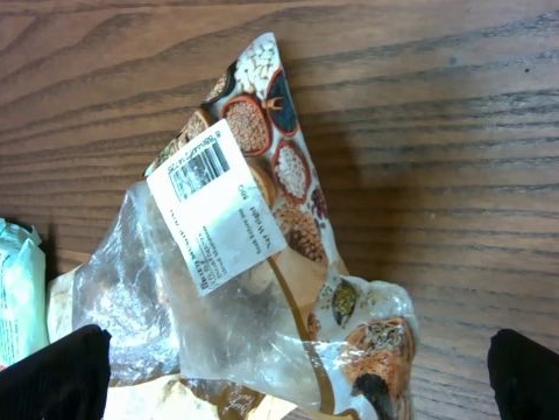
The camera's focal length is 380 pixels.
(1) Is the separation between the point at (66, 117) and the camera under 10 cm? True or false?
Solution: False
(2) What depth would a depth sensor at the camera report for the point at (128, 392)? [cm] Leave out the unit.
Solution: 17.4
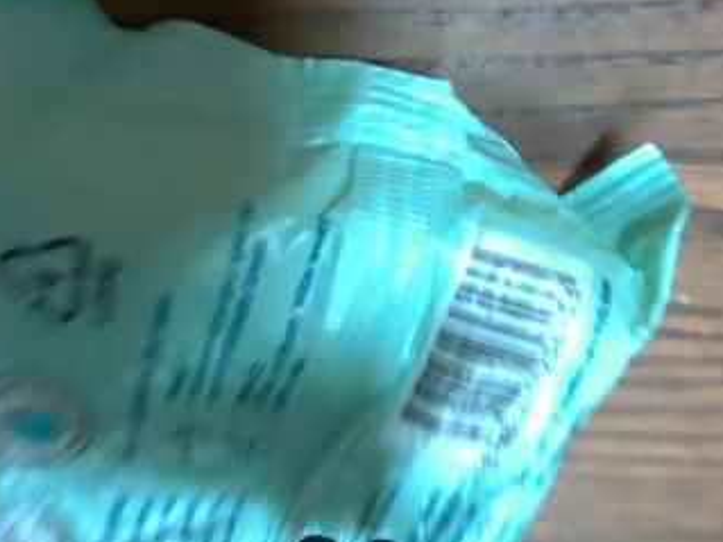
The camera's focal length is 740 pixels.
(3) Is the separation between the point at (307, 434) and the camera under 20 cm? True or false?
Solution: True
(4) What depth would a depth sensor at the camera report for the point at (483, 413)? [cm] Leave out the unit.
Solution: 8.9
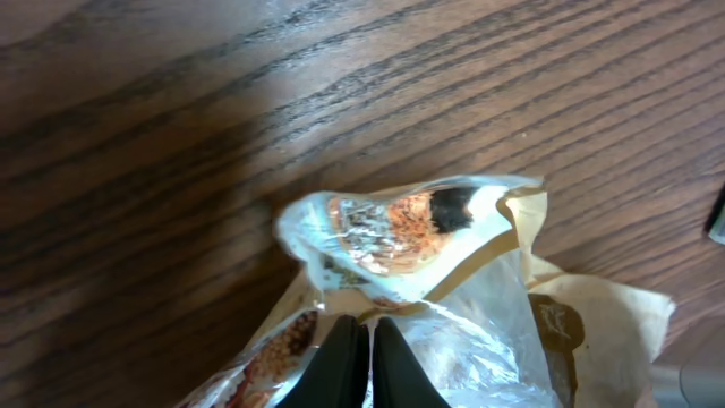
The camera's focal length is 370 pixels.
(5) Is the separation between the point at (677, 204) and the camera under 9 cm? True or false?
Solution: False
(6) What depth would a depth sensor at the camera report for the point at (225, 113)? [cm] Leave out the unit.
Solution: 9.4
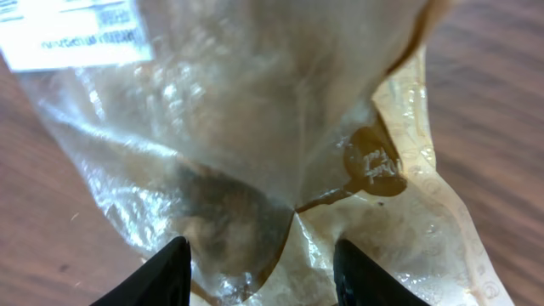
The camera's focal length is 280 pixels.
(7) Is the separation between the point at (194, 118) and the camera under 5 cm? True or false?
Solution: False
(8) What depth would a depth sensor at the camera report for the point at (311, 208)? [cm] Leave out the unit.
Solution: 10.8
